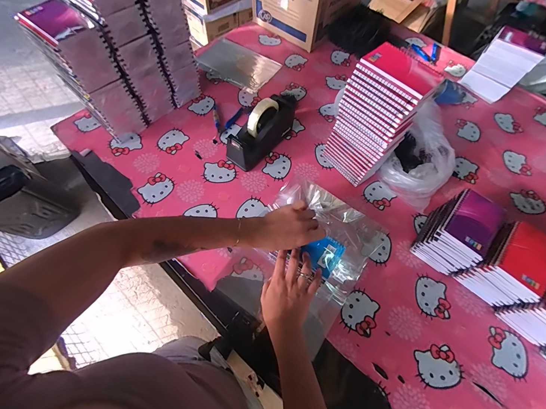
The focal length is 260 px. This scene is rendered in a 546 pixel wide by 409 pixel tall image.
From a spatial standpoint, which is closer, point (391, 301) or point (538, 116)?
point (391, 301)

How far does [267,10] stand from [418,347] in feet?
3.76

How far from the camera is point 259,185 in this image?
0.67 m

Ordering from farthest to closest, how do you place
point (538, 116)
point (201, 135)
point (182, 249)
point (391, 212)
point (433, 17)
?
point (433, 17) > point (538, 116) > point (201, 135) > point (391, 212) > point (182, 249)

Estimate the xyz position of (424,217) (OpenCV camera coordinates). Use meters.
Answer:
(0.384, 0.034, 0.647)

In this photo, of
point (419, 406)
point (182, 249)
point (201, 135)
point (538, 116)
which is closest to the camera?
point (182, 249)

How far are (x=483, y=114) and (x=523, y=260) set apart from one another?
22.91 inches

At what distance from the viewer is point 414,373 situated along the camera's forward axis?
1.626ft

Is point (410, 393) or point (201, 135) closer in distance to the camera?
point (410, 393)

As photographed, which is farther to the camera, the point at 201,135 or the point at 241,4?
the point at 241,4

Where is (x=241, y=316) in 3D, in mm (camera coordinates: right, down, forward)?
(-64, 228, 519)

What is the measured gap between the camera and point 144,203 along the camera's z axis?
24.71 inches

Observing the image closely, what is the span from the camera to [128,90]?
627 mm

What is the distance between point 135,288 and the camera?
1.40 metres

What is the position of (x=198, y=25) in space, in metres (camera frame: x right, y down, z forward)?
(-0.607, -1.452, 2.080)

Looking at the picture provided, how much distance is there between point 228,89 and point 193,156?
292 millimetres

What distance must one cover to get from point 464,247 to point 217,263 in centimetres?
50.4

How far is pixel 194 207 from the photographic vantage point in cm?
63.3

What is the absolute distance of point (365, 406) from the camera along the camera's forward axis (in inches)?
18.58

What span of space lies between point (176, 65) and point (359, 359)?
81.9cm

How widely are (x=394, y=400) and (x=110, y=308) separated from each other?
1.40 metres

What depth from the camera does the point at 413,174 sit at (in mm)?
648

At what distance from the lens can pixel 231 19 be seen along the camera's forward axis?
84.02 inches
